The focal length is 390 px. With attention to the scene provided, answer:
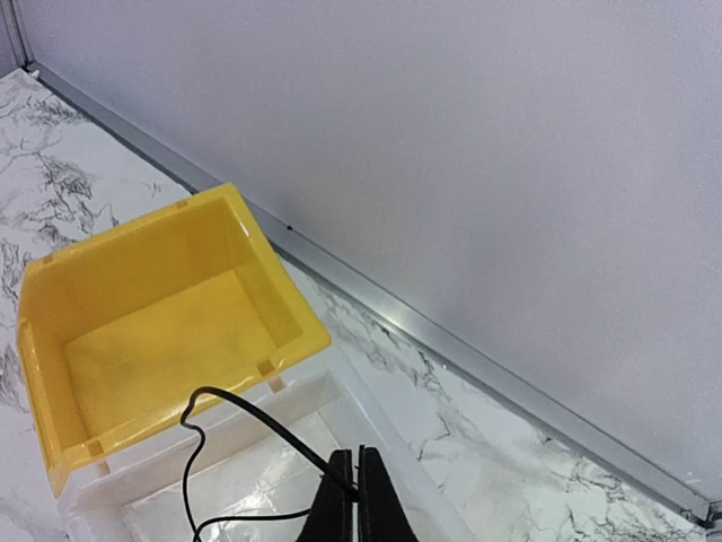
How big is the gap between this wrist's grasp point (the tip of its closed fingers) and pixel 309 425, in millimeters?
145

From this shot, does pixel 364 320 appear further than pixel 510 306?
Yes

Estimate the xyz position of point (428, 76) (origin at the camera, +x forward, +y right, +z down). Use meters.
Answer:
(0.172, 0.037, -0.093)

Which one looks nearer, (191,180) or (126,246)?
(126,246)

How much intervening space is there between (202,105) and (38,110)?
308 mm

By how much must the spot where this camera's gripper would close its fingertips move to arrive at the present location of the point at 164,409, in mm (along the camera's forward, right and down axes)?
(56, -83, 10)

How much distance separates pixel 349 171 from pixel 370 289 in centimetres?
9.9

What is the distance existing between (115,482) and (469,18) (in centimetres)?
25.4

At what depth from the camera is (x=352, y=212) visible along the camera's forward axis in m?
0.271

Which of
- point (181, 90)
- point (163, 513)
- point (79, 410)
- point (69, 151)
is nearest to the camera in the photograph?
point (163, 513)

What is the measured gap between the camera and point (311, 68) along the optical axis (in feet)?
0.676

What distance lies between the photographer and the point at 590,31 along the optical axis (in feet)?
0.373

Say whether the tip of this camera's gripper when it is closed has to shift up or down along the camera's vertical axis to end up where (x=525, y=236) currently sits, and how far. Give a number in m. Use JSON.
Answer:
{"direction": "up", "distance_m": 0.069}

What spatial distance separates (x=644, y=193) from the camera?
142mm

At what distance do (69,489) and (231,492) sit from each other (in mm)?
97

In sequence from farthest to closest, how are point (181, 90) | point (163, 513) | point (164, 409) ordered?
1. point (181, 90)
2. point (163, 513)
3. point (164, 409)

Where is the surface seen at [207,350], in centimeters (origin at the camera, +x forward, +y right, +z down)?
(24.4, -9.6, 5.5)

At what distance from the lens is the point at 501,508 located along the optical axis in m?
0.214

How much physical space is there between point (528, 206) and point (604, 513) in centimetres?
24.4

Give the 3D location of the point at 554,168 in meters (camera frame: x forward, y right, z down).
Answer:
(0.165, 0.097, -0.047)

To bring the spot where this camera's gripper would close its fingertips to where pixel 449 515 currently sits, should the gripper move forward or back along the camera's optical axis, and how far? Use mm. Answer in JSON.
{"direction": "forward", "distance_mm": 49}

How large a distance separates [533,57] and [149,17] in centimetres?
29.2

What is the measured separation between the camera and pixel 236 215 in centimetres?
21.3

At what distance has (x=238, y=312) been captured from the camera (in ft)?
0.861

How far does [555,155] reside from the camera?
16.0 cm

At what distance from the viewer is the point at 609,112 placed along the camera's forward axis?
0.429ft

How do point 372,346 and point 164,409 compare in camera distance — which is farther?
point 372,346
